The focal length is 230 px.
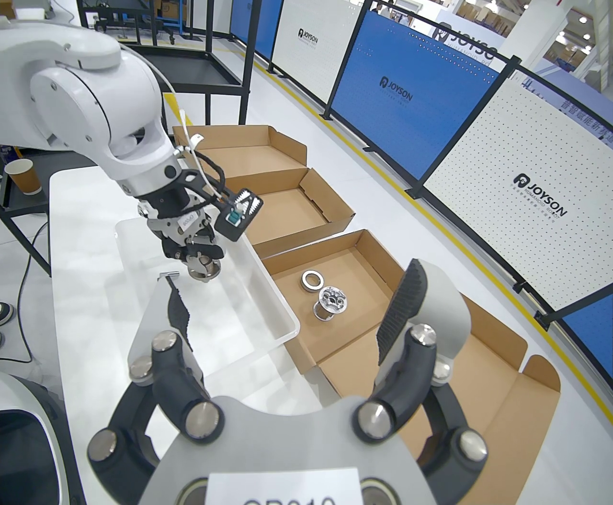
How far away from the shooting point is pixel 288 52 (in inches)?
96.11

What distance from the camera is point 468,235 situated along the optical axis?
1.614 m

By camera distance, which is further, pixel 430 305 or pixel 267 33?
pixel 267 33

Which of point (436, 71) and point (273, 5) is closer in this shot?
point (436, 71)

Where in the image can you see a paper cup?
(21, 176)

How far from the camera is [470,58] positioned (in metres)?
1.356

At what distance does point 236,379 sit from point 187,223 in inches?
9.73

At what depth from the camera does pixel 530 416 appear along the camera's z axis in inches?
12.20

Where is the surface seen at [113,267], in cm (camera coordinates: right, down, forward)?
(-34.1, 2.7, 40.5)

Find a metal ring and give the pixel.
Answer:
(312, 280)

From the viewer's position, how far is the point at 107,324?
1.150 ft

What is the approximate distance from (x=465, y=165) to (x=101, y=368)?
2040 mm

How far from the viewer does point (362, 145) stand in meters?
2.148

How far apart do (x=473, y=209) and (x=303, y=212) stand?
1.545 metres

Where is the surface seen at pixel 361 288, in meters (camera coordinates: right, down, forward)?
(0.135, 0.085, 0.525)

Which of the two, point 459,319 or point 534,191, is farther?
point 534,191

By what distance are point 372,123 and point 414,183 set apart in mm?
655

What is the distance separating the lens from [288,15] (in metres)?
2.304

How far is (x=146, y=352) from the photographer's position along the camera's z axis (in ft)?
0.261
